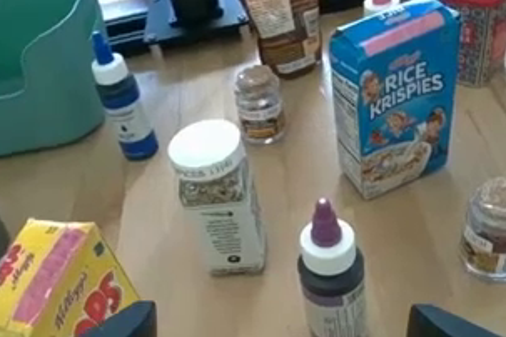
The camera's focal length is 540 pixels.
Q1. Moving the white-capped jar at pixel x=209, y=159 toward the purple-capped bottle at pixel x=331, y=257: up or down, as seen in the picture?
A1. Down.

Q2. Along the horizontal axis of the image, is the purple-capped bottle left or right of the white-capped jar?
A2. Right.

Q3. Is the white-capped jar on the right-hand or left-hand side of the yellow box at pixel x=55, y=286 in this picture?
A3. Right.

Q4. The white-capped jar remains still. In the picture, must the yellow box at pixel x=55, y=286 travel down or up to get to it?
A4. Up.

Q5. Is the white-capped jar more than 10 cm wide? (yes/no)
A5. No.

